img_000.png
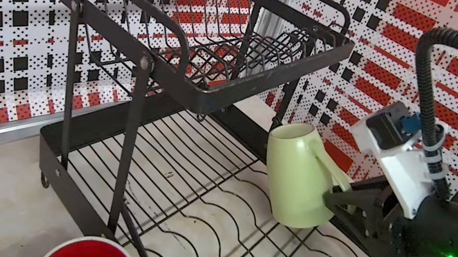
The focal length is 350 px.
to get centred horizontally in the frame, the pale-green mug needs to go left.
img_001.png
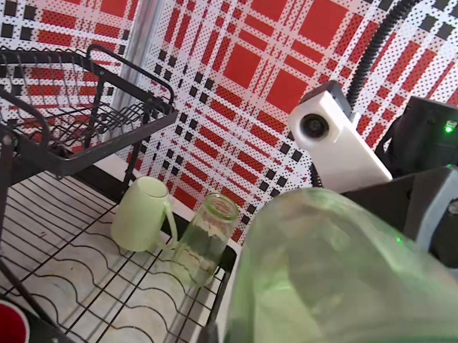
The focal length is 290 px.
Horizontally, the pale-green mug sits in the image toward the left.
